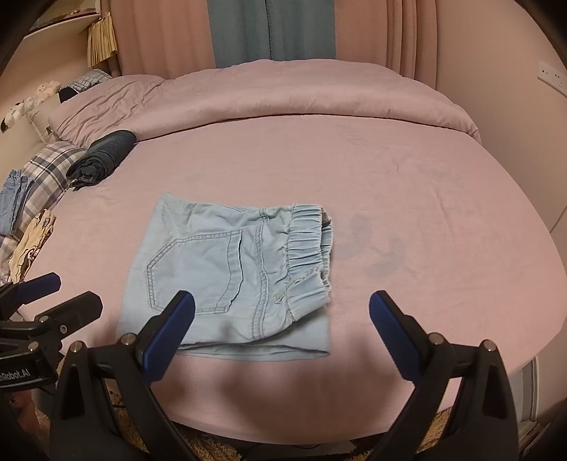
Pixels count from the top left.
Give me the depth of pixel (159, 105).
26.2 inches
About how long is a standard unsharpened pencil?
A standard unsharpened pencil is about 19 centimetres long.
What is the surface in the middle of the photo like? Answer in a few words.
A smooth, pink, padded-looking surface
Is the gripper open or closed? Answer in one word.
Open
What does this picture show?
A folded piece of light blue denim lies on a pink, cloth-covered surface, with dark gripper parts in the foreground and other fabrics off to the left.
